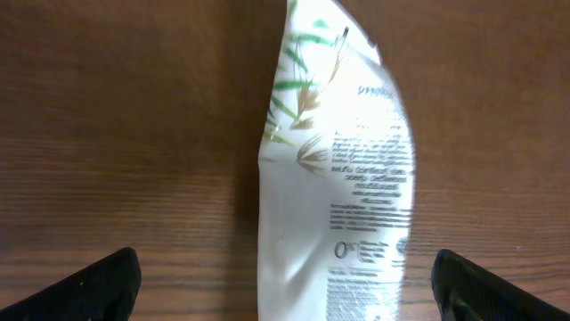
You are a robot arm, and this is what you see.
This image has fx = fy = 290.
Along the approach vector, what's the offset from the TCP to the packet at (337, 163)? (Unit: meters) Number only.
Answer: 0.03
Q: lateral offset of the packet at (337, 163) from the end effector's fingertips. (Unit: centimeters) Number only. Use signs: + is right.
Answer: 2
